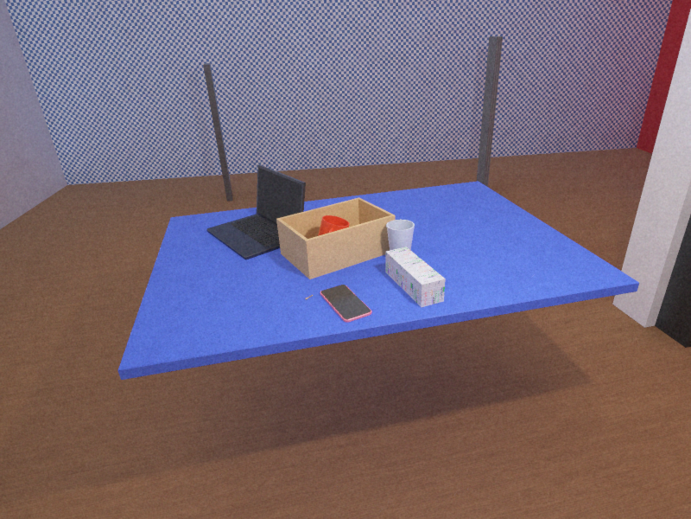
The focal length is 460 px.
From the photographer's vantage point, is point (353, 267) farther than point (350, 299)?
Yes

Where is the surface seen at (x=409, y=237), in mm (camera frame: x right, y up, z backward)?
(186, 64, -1319)

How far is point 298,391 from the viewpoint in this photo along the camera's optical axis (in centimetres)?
179.1

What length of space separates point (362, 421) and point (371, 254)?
65.4cm

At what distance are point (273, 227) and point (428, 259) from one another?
56.7cm

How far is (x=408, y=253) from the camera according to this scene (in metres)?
1.25

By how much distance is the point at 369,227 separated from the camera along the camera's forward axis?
4.369 feet

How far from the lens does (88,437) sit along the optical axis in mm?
1636

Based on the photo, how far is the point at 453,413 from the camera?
1652 mm

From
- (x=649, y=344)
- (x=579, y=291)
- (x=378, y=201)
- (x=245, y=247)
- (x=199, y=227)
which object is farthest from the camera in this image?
(x=649, y=344)

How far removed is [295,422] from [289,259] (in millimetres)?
646

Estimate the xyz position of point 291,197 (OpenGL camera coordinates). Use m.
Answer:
(-0.180, 0.206, -1.517)

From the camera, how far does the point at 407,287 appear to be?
1189 mm

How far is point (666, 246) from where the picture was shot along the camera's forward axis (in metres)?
1.87

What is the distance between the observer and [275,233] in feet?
5.09

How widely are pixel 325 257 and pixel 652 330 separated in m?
1.63
